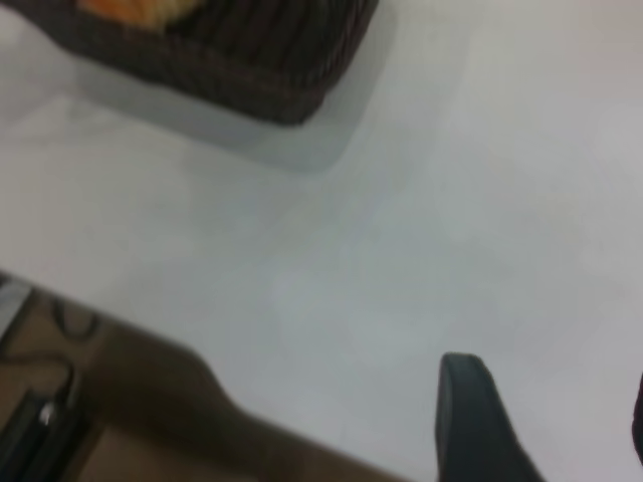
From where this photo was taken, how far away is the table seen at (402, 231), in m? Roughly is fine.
0.47 m

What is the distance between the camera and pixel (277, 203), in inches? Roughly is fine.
19 in

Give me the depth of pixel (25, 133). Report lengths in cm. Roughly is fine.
50 cm

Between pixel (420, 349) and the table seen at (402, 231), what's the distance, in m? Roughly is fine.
0.09 m

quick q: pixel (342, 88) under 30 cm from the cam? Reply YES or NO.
NO

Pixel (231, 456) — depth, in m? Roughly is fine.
1.30 m

